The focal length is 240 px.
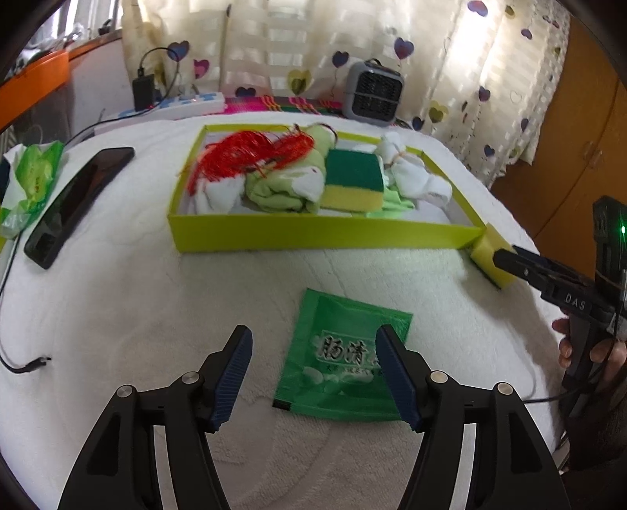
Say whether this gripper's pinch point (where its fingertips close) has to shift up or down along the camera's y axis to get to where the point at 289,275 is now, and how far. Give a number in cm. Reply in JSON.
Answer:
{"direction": "up", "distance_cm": 2.9}

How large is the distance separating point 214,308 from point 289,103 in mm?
469

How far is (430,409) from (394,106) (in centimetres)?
50.7

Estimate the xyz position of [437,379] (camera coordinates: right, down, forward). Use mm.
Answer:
(44, 40, 70)

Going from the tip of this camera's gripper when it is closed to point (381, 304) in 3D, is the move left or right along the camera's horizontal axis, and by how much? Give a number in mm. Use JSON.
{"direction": "right", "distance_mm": 48}

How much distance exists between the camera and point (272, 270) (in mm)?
160

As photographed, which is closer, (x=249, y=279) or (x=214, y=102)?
(x=249, y=279)

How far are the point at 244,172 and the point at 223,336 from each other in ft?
0.36

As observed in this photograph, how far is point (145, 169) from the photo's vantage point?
194mm

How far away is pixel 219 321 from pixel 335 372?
72 mm

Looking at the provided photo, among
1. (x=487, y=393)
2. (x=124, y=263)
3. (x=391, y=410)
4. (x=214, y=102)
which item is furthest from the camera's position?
(x=214, y=102)

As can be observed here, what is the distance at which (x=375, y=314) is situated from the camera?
0.465ft

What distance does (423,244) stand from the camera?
196mm

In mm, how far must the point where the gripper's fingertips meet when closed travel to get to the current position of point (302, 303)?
20

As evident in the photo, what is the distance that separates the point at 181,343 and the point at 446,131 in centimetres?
88.1

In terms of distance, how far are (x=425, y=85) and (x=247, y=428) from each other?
721mm

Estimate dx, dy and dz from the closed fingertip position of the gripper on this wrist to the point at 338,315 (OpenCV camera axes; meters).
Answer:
(0.016, -0.006, 0.011)

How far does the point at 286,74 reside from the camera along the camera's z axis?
0.40 metres

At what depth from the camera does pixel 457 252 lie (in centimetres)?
21.6

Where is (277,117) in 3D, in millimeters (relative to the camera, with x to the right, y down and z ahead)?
(-56, -238, 332)

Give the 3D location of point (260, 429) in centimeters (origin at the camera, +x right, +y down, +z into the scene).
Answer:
(-2.6, 8.2, 10.0)

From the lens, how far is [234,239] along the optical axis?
14.9 centimetres

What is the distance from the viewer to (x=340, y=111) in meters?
0.44

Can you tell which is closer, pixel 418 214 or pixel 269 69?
pixel 418 214

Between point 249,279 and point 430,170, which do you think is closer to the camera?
point 249,279

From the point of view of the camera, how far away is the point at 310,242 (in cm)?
16.6

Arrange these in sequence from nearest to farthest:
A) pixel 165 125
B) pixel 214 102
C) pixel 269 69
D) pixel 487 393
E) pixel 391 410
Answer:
pixel 487 393 < pixel 391 410 < pixel 165 125 < pixel 214 102 < pixel 269 69
